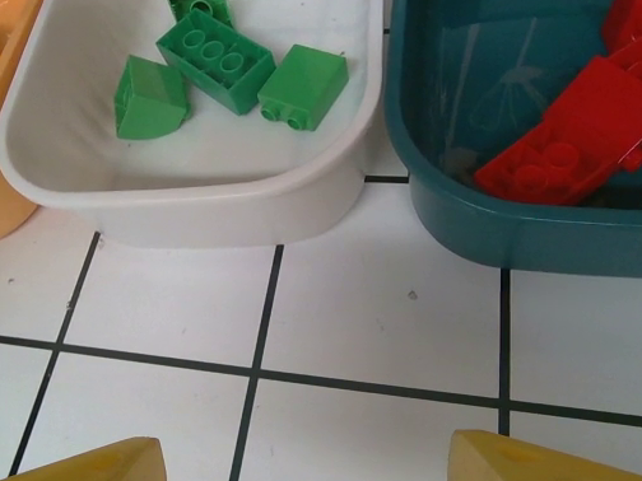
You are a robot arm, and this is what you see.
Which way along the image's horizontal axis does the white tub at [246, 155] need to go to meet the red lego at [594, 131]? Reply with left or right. right
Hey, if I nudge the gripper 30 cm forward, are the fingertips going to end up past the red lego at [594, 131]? yes
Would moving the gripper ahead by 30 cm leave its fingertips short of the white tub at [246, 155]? no
